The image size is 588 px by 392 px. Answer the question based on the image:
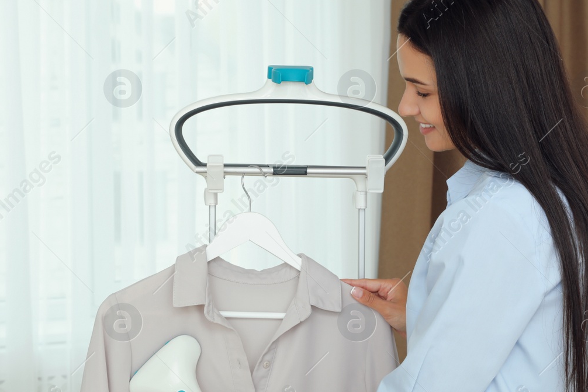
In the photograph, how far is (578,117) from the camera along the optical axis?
3.35ft

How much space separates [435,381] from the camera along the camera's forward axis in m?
0.92

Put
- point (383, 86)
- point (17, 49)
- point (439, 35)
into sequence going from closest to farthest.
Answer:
point (439, 35) < point (17, 49) < point (383, 86)

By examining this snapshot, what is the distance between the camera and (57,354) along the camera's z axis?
6.45 feet

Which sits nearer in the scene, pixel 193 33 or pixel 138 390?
pixel 138 390

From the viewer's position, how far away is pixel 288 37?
7.11 feet

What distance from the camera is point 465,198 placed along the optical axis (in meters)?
0.96

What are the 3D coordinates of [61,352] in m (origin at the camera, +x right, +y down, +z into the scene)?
(-0.66, 0.45, 1.96)

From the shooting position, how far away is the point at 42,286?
1.93m

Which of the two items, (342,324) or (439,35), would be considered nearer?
(439,35)

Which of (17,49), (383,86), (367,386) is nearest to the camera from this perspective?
(367,386)

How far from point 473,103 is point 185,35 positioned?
4.08 feet

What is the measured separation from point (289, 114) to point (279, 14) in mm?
302

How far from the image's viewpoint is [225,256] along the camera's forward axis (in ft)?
7.18

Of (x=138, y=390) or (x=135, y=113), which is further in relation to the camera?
(x=135, y=113)

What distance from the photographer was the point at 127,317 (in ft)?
3.62

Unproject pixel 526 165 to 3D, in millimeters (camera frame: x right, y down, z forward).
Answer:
(307, -40, 968)

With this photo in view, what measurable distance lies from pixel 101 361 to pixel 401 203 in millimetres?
1332

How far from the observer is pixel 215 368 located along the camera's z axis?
117 centimetres

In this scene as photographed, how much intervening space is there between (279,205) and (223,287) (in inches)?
37.8

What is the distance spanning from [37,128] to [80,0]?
0.37 m

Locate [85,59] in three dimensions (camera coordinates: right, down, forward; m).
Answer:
(-0.58, -0.38, 1.93)

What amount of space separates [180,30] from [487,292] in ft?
4.59
